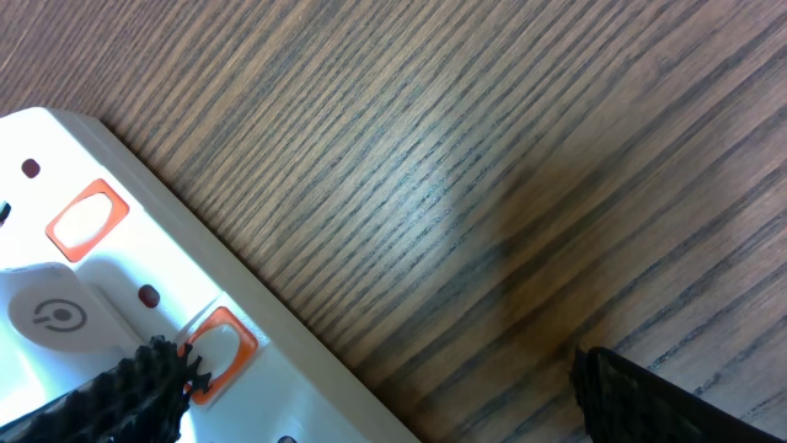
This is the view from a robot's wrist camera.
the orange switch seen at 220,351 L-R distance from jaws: Left by 4.5 centimeters.
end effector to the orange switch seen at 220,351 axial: 1.0 centimeters.
